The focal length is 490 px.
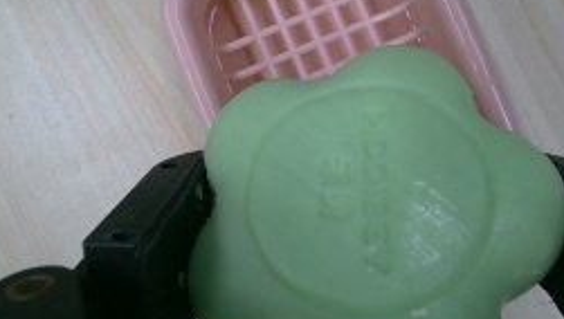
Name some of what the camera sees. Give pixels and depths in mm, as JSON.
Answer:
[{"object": "green soap", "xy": [383, 241], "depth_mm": 70}]

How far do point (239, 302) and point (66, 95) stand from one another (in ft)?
0.44

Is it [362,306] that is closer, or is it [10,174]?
[362,306]

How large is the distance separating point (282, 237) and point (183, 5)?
0.10m

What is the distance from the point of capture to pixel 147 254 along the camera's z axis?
0.07 meters

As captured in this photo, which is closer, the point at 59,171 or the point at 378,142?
the point at 378,142

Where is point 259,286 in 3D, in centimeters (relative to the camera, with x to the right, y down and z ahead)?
(-0.3, 1.9, 7.5)

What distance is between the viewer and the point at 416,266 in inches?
2.69

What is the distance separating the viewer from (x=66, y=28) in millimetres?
181

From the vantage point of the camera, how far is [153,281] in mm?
71

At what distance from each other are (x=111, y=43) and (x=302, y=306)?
14.1cm

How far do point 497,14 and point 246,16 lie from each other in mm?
92

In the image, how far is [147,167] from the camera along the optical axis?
0.18 m

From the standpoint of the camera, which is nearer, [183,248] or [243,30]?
[183,248]

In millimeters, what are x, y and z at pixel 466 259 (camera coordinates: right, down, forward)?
(27, 14, 69)

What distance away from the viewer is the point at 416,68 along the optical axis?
8.0 cm

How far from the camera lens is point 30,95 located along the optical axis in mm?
182

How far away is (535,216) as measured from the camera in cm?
7.3
